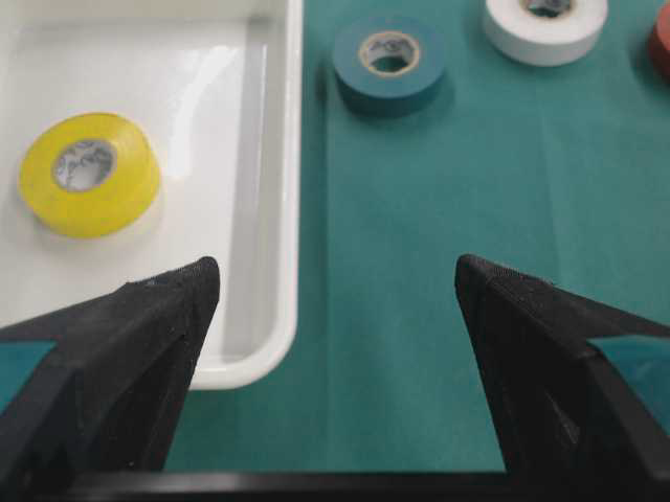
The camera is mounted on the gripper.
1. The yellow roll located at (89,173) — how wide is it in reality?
7.3 centimetres.
